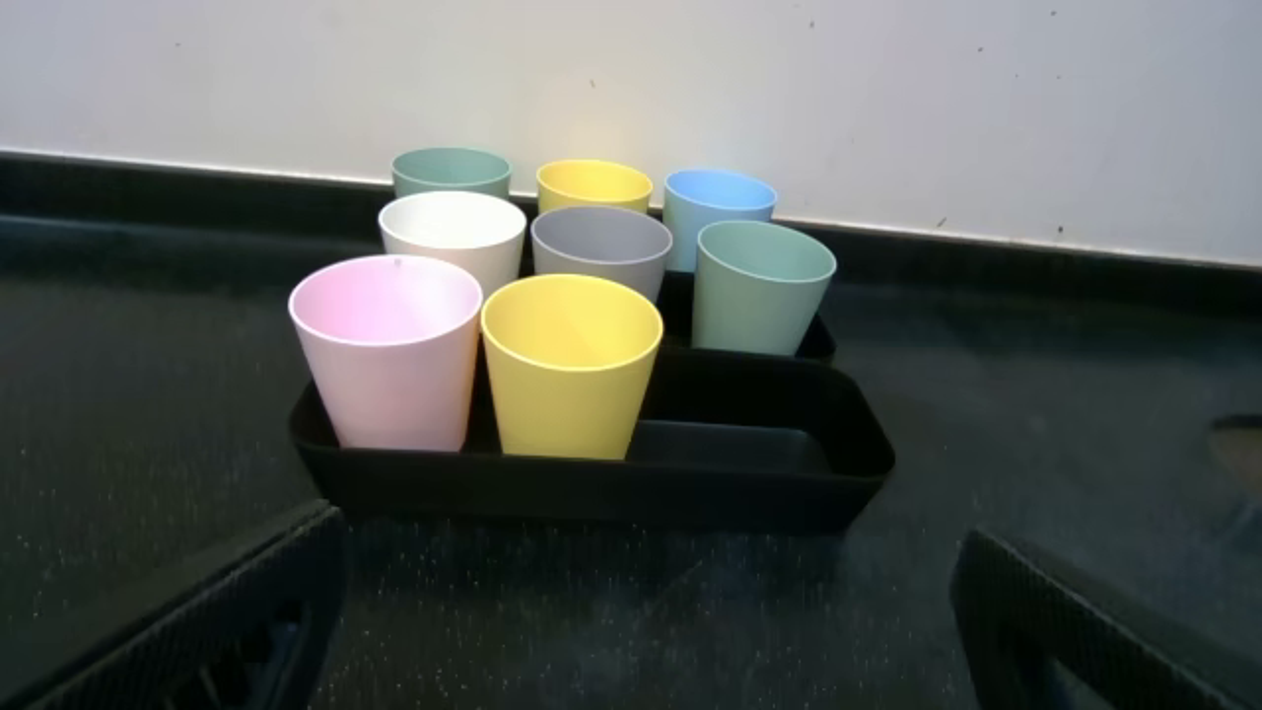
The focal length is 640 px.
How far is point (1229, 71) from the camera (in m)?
0.474
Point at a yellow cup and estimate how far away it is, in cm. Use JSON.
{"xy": [572, 326], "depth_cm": 31.7}
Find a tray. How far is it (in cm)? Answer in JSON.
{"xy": [742, 436], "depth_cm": 36.3}
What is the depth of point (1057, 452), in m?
0.398
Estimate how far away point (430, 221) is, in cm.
37.9
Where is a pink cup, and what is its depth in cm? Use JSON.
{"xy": [383, 308], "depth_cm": 30.4}
